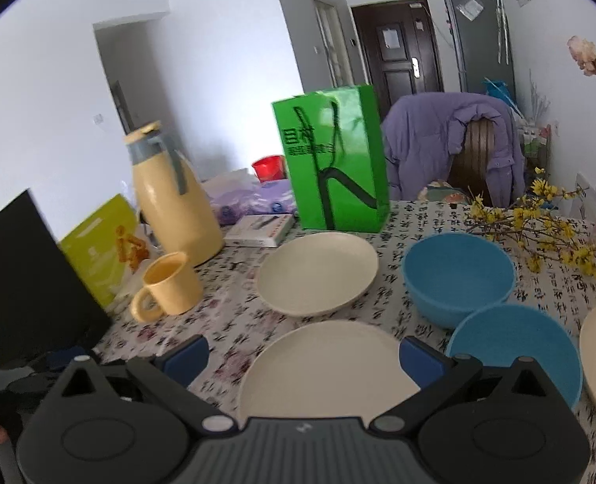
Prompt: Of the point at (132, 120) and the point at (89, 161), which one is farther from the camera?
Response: The point at (132, 120)

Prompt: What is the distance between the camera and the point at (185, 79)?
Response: 2.89 m

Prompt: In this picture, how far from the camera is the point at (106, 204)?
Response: 0.55 m

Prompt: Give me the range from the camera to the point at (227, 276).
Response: 0.54 m

